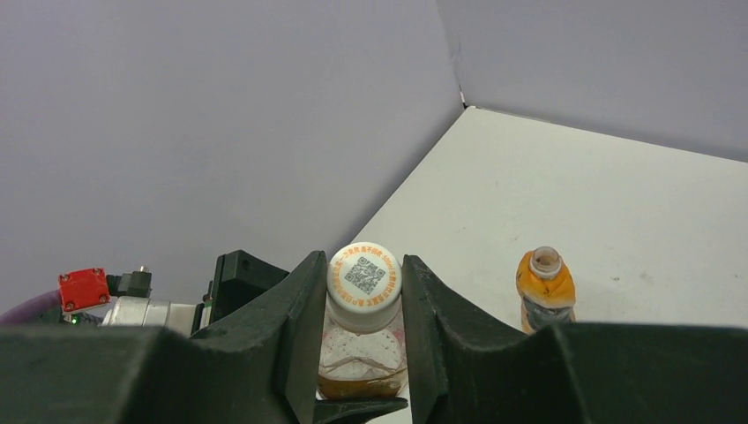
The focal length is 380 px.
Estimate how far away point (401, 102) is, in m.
0.781
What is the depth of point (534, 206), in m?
0.691
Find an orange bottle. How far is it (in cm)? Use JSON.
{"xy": [543, 276], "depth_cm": 40.5}
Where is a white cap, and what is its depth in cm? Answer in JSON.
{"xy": [364, 273], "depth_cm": 13.7}
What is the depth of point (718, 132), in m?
0.595
